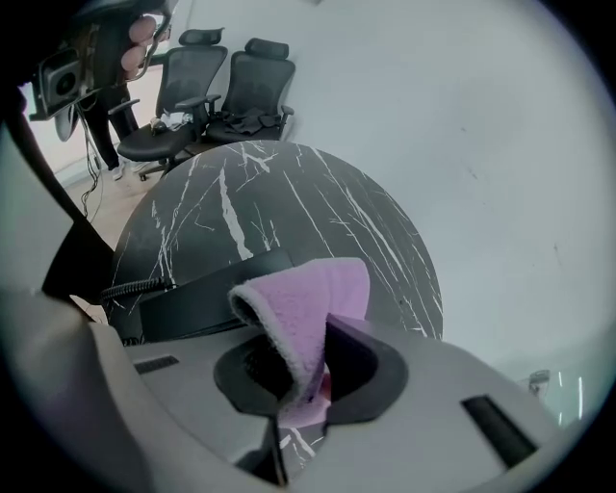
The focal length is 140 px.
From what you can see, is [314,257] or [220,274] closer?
[220,274]

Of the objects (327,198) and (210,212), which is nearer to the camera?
(210,212)

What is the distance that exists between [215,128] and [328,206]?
1.03 meters

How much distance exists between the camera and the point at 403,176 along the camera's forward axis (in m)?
0.48

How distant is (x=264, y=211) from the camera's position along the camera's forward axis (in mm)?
254

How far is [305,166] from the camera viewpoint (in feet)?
1.22

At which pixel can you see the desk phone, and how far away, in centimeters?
(197, 294), 10.9 centimeters

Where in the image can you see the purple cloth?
(313, 298)

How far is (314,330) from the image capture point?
0.08 m

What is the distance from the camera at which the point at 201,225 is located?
0.20 metres

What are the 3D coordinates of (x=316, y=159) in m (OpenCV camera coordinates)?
(0.014, -0.265, 0.413)

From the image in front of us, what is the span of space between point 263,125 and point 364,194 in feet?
3.24

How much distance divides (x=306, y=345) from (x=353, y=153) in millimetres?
779

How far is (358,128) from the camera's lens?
567 millimetres

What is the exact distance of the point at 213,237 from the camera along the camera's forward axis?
0.646 ft

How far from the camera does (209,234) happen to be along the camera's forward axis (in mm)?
196

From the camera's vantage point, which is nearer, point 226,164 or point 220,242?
point 220,242

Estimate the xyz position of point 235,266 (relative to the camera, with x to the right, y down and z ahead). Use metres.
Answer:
(-0.067, 0.019, 0.118)

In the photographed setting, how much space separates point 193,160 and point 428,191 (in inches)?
27.57
